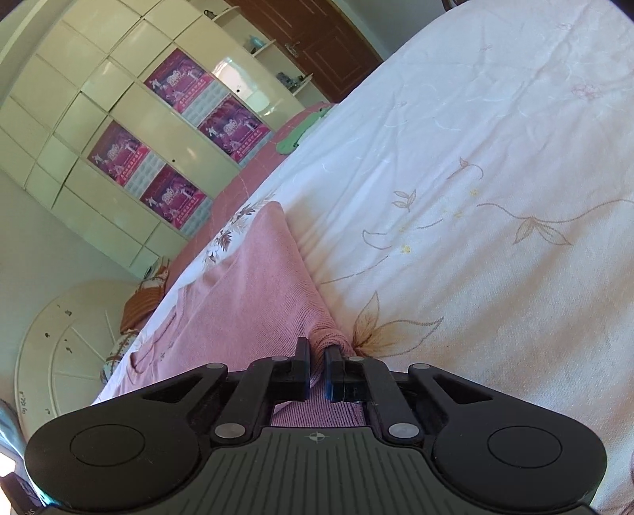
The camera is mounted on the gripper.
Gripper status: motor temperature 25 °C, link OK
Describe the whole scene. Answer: A black gripper is pinching a piece of pink ribbed fabric that lies on a white cloth embroidered with leaves and vines. The view is tilted, with a glossy cream cabinet decorated with purple picture panels, a brown door and some small shelves in the background. A round pale piece of furniture or stool stands on the left.
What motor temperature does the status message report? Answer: 25 °C
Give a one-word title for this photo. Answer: Bedroom
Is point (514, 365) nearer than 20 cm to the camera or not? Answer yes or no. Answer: Yes
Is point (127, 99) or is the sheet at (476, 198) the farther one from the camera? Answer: Point (127, 99)
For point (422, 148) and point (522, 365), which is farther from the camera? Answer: Point (422, 148)
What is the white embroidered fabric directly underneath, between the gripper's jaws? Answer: a pink ribbed garment or cloth
